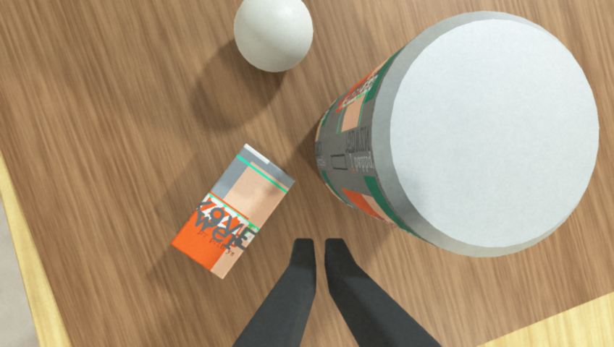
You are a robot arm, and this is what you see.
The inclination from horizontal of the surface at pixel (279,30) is 21 degrees.
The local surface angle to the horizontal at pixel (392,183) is 45 degrees.
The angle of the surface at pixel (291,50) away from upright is 39 degrees.
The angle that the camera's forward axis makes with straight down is 8 degrees.
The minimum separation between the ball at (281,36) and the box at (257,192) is 1.5 in.
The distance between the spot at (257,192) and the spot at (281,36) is 3.0 in.
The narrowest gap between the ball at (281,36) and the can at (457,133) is 1.1 in.
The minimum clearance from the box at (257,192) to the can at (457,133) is 0.6 in.
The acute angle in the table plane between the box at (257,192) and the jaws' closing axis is 54 degrees.
